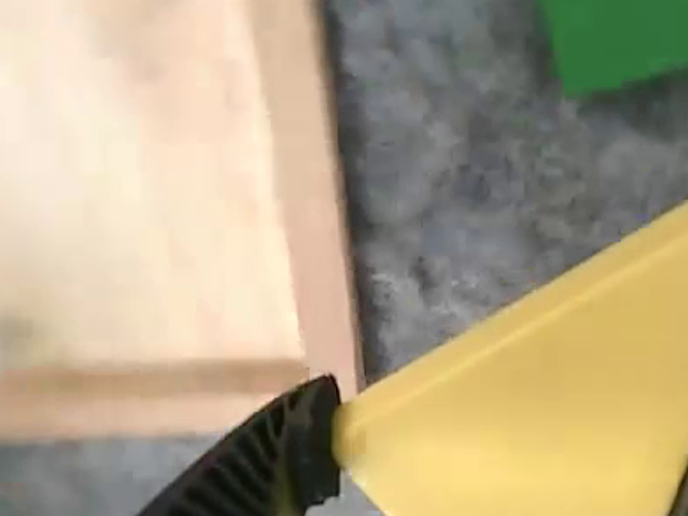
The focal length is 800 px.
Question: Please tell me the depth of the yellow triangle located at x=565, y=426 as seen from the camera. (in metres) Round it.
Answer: 0.11

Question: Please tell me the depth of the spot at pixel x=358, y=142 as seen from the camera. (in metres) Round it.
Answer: 0.14

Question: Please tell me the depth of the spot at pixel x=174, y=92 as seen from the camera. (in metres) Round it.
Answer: 0.14

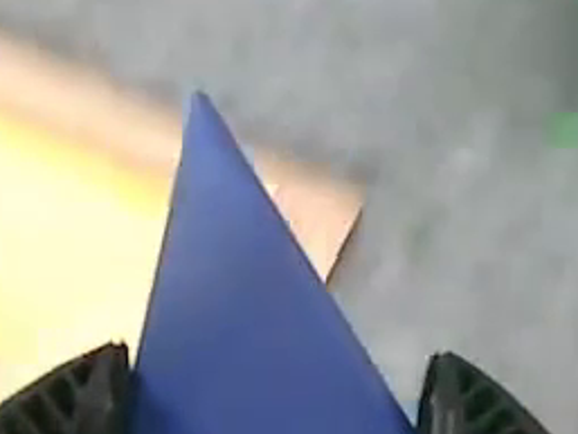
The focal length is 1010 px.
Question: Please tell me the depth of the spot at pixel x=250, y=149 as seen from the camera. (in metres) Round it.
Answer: 0.22

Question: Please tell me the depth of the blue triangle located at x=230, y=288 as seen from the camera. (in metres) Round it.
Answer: 0.12

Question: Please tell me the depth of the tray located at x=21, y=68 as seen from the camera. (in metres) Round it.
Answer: 0.21

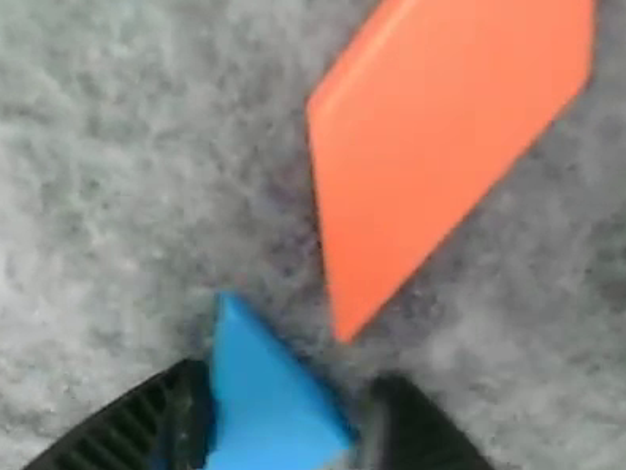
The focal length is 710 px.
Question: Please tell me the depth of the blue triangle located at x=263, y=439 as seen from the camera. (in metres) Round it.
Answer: 0.11

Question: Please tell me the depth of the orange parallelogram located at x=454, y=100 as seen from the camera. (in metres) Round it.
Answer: 0.09

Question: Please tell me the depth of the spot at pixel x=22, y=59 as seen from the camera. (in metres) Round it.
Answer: 0.09

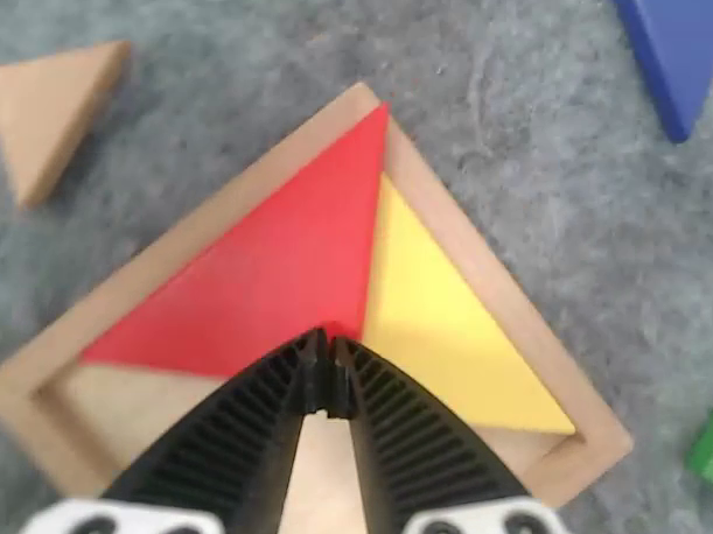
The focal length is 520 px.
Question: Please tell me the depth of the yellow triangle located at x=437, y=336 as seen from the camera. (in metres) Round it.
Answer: 0.14

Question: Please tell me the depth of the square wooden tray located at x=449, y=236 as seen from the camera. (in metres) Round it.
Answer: 0.13

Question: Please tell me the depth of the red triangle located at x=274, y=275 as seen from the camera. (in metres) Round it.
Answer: 0.13

